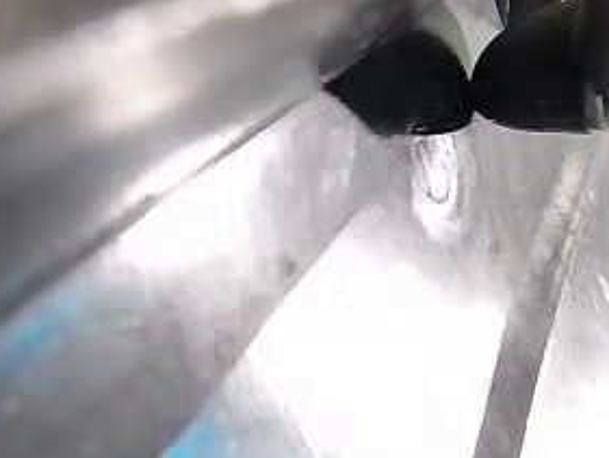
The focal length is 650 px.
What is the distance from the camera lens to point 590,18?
3.45 inches

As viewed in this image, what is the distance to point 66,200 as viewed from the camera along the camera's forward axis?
0.045m

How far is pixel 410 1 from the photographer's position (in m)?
0.073

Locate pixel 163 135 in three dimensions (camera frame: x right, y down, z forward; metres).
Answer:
(-0.011, -0.007, 0.049)

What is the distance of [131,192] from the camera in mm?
49

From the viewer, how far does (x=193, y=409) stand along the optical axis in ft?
0.378

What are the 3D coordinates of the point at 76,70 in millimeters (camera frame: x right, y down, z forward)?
(-15, -11, 42)

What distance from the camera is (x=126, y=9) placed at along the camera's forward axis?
44 mm

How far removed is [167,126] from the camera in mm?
48

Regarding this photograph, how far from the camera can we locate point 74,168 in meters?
0.044

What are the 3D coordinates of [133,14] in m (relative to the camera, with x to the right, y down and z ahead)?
(-0.012, -0.015, 0.044)

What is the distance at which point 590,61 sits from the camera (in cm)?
9.7
